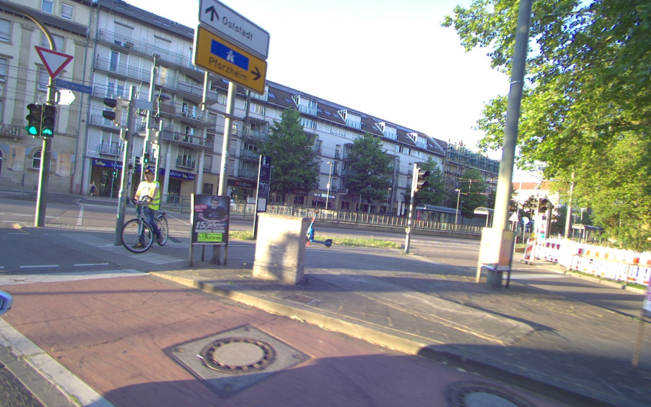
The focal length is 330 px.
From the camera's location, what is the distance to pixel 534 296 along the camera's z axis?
693 cm

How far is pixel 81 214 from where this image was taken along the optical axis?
13.9 m

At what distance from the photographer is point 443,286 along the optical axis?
6434mm

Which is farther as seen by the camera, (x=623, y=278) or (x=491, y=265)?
(x=623, y=278)

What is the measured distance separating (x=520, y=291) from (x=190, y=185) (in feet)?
142

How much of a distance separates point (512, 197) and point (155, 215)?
812 cm

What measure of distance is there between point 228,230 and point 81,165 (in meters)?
36.5

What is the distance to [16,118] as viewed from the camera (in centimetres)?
3100

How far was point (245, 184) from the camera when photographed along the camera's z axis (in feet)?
158

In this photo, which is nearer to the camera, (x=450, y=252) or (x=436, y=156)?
(x=450, y=252)

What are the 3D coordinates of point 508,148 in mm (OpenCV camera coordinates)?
(4030, -1379, 7434)

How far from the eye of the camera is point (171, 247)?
25.9ft

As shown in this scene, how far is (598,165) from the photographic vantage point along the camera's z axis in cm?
3341

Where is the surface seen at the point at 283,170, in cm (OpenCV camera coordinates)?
(-578, -543, 4437)

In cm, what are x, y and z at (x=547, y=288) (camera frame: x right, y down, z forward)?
(599, 197, 909)

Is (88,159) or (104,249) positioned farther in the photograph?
(88,159)

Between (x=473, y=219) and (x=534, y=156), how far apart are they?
68990mm

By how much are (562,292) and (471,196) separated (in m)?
65.2

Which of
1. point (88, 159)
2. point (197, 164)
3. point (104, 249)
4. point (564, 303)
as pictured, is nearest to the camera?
point (564, 303)

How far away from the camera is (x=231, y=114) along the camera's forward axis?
622 cm

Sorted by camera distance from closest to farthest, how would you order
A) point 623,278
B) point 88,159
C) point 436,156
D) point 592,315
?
1. point 592,315
2. point 623,278
3. point 88,159
4. point 436,156

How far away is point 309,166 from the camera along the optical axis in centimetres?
4908

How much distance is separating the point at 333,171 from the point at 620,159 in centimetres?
3705
